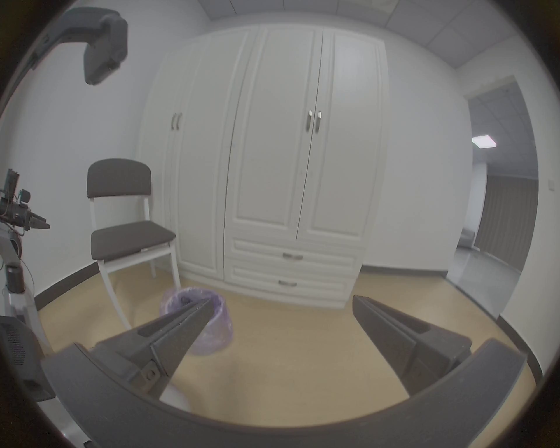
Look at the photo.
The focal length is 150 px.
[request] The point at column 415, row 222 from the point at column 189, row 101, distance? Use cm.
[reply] Somewhere around 207.6 centimetres.
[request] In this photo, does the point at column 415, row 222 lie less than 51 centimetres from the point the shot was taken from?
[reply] No.
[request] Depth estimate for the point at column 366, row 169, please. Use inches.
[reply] It's 26.0 inches away.
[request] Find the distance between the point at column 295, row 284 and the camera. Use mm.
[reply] I'd say 852 millimetres.
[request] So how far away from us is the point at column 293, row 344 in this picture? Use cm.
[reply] It's 61.5 centimetres away.
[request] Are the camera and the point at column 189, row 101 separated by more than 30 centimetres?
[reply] Yes.
